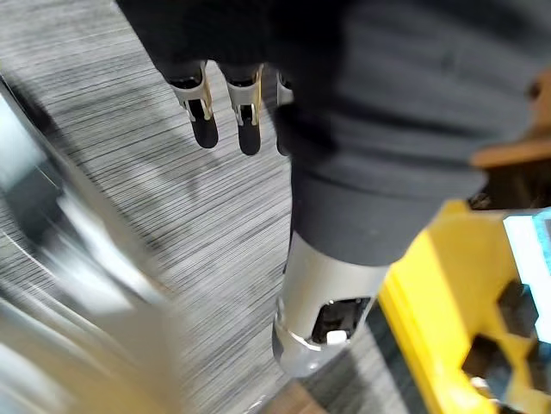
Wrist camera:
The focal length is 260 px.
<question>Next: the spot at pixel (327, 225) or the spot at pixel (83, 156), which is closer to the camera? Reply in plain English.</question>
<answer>Going with the spot at pixel (327, 225).</answer>
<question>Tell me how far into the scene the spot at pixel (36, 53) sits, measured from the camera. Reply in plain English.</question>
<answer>Close to 0.388 metres.</answer>
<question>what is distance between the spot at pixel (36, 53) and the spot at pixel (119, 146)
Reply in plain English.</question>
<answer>They're about 0.173 metres apart.</answer>
